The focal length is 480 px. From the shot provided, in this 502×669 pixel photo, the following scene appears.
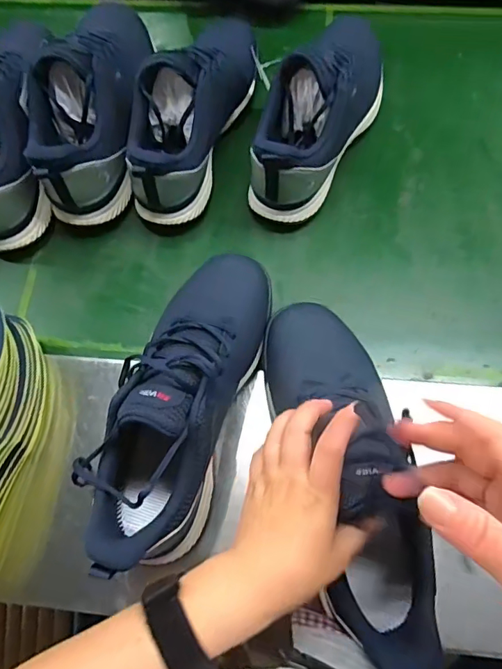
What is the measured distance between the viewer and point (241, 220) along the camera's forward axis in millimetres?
595

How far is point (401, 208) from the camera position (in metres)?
0.576

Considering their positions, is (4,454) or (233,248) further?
(233,248)

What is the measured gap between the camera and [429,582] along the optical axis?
0.351 m

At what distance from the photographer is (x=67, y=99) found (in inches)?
21.12

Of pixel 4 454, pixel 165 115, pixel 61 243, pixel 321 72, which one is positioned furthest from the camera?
pixel 61 243

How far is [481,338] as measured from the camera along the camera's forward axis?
519 mm

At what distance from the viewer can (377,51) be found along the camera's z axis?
601 millimetres

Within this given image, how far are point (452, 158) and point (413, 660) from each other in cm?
53.0

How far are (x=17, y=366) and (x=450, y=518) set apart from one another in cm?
39.8

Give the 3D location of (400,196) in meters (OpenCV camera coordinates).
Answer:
(0.181, -0.167, 0.580)

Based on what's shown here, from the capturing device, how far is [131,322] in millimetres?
552

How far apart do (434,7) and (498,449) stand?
70.9 cm

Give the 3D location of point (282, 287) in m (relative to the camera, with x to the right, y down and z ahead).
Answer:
(0.036, -0.054, 0.551)

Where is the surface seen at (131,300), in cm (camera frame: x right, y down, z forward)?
(-14.1, -4.0, 56.3)

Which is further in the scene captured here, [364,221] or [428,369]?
[364,221]

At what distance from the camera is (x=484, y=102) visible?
0.613m

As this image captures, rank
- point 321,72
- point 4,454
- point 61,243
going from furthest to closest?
point 61,243 → point 321,72 → point 4,454

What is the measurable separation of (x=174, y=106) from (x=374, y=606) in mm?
533

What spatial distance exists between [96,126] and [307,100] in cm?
23.2

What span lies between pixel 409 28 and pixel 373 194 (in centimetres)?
26.6

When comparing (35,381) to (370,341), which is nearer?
(35,381)

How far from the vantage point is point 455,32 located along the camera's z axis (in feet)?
2.148
